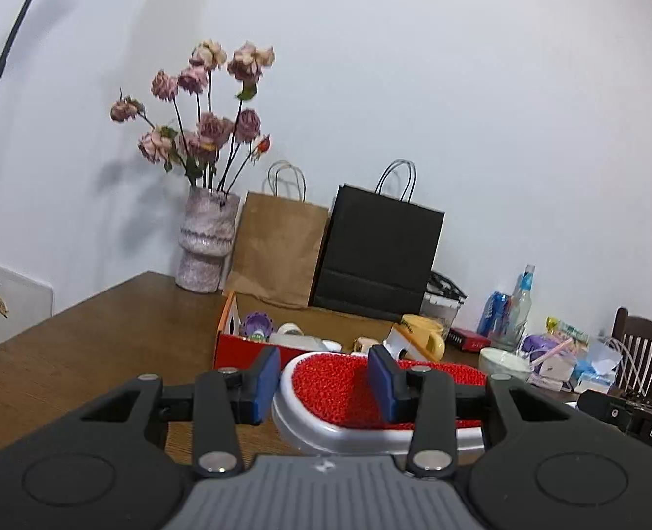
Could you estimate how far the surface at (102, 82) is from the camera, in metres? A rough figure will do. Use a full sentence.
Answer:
Relative to the camera, the surface at (102, 82) sits at a depth of 0.83 m.
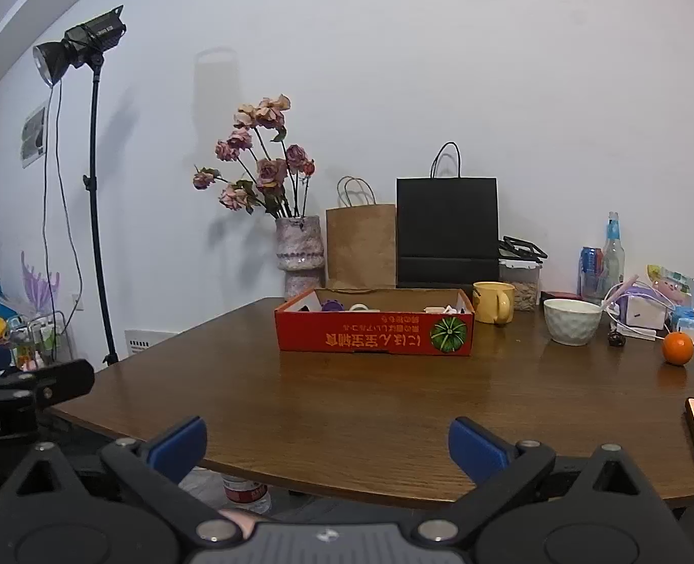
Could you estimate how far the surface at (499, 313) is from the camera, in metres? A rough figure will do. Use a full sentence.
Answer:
Relative to the camera, the surface at (499, 313) sits at a depth of 0.73 m.
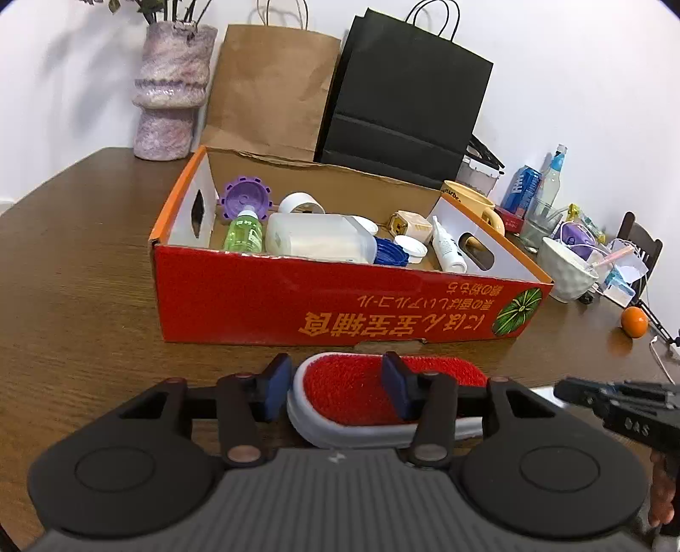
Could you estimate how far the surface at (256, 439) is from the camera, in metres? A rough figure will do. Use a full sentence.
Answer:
Relative to the camera, the surface at (256, 439) sits at a depth of 0.06 m.
